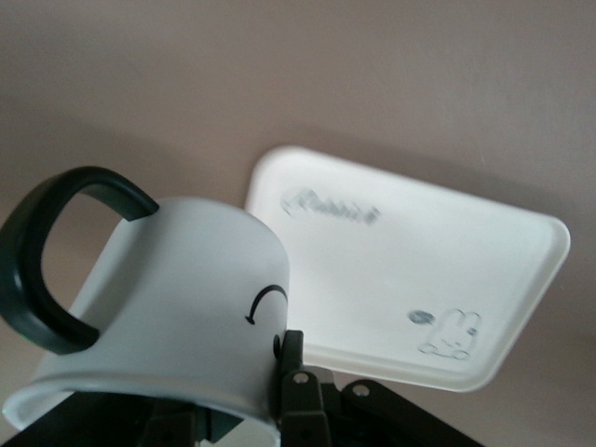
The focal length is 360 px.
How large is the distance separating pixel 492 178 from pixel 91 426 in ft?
1.109

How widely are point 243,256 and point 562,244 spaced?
34.6cm

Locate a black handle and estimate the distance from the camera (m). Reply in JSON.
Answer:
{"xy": [20, 251], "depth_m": 0.086}

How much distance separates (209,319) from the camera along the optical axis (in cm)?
11.3

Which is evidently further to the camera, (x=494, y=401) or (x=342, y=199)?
(x=494, y=401)

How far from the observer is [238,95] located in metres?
0.292

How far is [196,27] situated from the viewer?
0.273m

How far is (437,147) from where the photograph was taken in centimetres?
31.2

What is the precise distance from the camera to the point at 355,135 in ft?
1.006

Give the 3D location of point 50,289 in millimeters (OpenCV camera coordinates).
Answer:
(-248, 61, 354)

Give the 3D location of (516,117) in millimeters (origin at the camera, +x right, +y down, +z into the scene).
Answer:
(183, -93, 305)

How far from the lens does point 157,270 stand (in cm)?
11.9

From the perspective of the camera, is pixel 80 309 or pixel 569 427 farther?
pixel 569 427

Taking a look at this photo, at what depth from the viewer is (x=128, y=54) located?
0.913 ft

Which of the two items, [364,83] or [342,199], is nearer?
[364,83]

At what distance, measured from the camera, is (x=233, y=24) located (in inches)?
10.75

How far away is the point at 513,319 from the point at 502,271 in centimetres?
6.3

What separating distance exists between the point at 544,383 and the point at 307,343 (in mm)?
287

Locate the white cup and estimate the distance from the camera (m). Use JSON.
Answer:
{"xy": [176, 307], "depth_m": 0.111}
